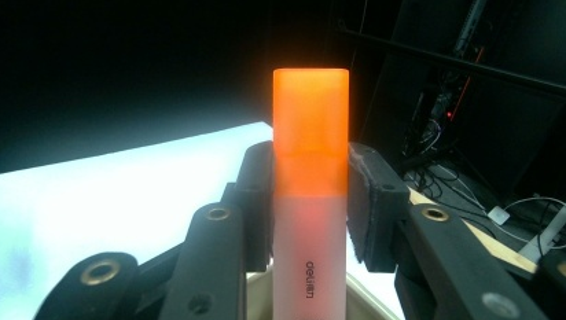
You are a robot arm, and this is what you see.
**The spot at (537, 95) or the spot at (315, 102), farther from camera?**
spot at (537, 95)

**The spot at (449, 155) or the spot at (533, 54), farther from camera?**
spot at (449, 155)

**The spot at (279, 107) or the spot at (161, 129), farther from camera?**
spot at (161, 129)

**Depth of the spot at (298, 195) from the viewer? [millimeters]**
96

